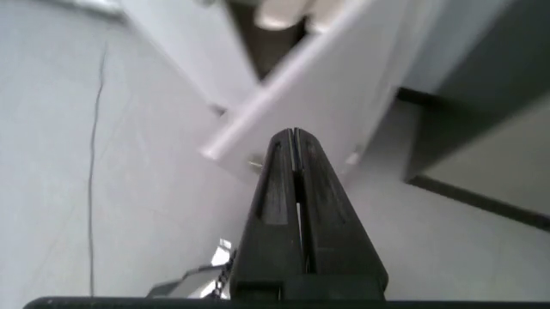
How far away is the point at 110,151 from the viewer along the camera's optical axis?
3.982ft

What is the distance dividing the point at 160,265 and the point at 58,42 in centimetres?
124.1

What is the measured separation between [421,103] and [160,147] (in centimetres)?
102.3

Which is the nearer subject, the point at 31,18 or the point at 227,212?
the point at 227,212

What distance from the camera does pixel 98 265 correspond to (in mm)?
1137

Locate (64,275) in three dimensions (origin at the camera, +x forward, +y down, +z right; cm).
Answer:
(115.9, 51.6, -86.4)

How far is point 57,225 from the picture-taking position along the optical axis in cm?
121.0

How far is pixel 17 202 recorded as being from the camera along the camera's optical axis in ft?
4.18

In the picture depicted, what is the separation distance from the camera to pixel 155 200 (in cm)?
112.6

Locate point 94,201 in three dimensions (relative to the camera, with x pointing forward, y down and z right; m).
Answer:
(1.193, 0.210, -0.759)

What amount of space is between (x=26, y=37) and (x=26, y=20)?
0.11 m

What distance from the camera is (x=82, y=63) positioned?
135.4 centimetres

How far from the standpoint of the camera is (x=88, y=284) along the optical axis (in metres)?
1.13

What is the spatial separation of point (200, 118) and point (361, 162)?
0.65 meters

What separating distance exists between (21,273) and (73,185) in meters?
0.42

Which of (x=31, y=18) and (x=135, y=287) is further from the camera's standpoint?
(x=31, y=18)

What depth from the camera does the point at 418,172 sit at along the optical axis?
81.8cm

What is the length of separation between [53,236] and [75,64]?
0.81 m

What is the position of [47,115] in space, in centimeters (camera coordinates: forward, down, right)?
(133.3, -17.6, -107.0)

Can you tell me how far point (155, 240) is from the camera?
3.607 ft
